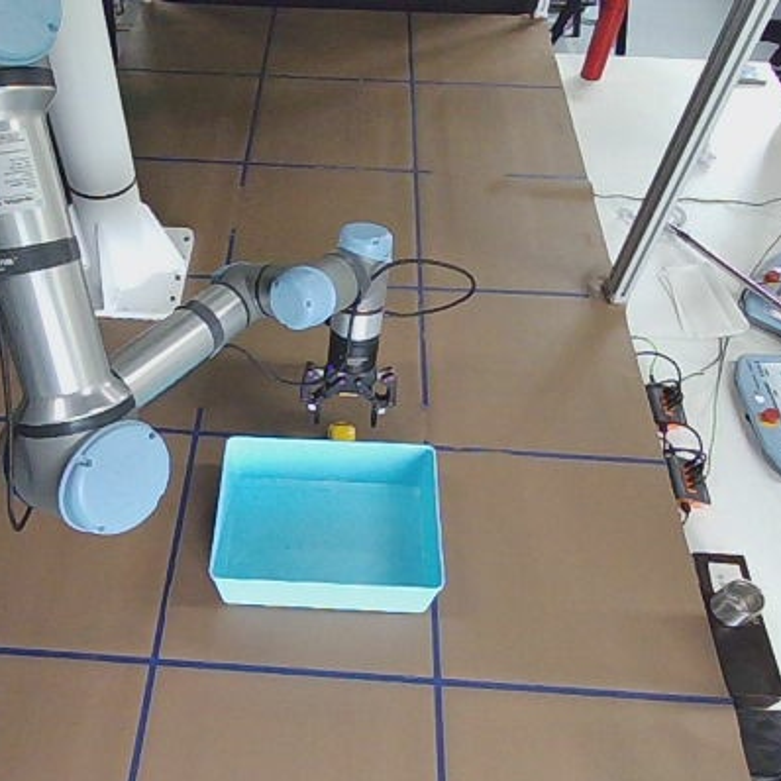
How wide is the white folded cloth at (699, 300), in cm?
17.5
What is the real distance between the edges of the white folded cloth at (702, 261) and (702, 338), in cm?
21.9
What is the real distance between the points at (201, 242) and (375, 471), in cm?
69.1
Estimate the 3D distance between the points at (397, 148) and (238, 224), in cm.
48.6
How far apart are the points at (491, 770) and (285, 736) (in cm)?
27.1
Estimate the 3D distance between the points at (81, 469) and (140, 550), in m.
0.476
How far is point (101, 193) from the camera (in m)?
1.273
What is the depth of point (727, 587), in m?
1.098
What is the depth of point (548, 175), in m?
1.689
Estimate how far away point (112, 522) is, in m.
0.706
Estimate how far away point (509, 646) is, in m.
1.036
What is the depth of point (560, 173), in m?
1.693
